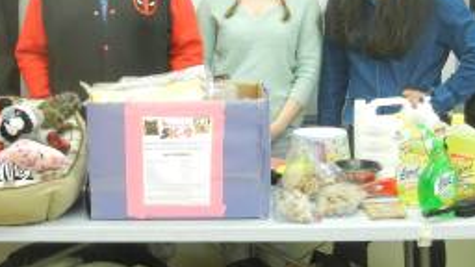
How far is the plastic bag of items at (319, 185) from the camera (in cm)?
219.7
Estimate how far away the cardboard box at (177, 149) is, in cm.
210.7
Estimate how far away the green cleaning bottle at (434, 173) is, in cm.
219.1
